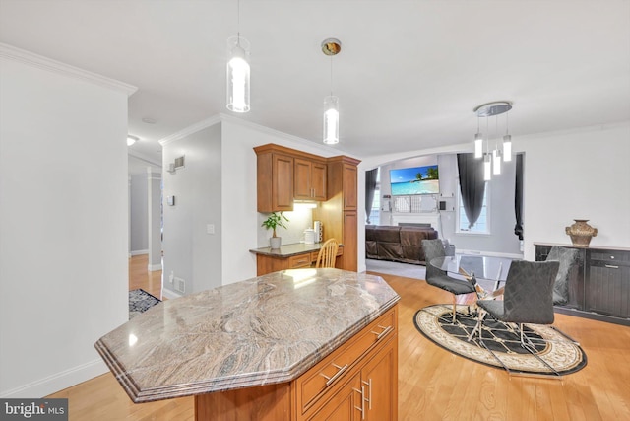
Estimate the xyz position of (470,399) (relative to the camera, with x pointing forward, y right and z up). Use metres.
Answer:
(1.92, 1.18, -1.44)

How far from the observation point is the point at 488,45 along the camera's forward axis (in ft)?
5.97

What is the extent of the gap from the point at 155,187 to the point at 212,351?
22.6 ft

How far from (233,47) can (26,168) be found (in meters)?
2.04

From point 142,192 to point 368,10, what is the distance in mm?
8971

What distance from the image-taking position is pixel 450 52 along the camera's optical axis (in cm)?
191

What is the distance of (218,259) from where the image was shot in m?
3.18

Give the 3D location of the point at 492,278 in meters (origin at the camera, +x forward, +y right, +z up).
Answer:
(2.76, 1.95, -0.75)

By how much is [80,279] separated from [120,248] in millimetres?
372

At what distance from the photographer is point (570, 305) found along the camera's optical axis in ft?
11.3

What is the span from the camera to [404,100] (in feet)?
9.01

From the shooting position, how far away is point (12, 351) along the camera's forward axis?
6.14ft

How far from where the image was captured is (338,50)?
6.07ft

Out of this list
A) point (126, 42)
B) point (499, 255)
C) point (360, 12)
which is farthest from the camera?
point (499, 255)

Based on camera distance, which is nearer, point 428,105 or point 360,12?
point 360,12

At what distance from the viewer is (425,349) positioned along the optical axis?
261 cm

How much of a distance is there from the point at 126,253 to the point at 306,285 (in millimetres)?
1945

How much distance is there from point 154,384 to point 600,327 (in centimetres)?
471

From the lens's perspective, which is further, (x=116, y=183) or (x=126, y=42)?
(x=116, y=183)

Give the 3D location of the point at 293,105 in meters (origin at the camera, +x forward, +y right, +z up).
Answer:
(2.90, -0.24, 1.20)

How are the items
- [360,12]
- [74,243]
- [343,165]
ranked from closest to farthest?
[360,12], [74,243], [343,165]

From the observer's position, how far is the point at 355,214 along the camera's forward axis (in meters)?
4.70

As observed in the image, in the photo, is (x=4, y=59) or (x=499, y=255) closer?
(x=4, y=59)
